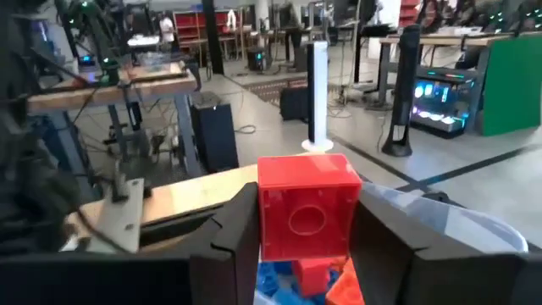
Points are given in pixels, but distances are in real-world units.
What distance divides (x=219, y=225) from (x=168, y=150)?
2199 mm

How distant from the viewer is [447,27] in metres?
2.617

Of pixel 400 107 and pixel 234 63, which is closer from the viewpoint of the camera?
pixel 400 107

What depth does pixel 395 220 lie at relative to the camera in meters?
0.073

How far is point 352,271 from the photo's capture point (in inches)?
8.60

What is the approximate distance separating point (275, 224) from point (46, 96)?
1.596 m

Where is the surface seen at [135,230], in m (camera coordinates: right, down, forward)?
(-0.153, 0.091, 0.312)

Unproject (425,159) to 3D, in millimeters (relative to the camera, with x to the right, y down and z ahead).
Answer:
(1194, 63, 2085)

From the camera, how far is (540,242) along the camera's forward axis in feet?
4.203

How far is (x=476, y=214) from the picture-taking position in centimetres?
20.2

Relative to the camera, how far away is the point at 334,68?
13.418 ft

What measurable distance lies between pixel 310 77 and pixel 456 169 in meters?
1.254

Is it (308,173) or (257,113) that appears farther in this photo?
(257,113)

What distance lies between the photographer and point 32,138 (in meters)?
0.241

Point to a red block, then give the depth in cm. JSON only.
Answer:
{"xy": [306, 203], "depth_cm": 8.6}

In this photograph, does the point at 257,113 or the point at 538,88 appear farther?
the point at 257,113

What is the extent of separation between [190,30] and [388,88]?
3.470 metres

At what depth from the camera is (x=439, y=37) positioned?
95.39 inches
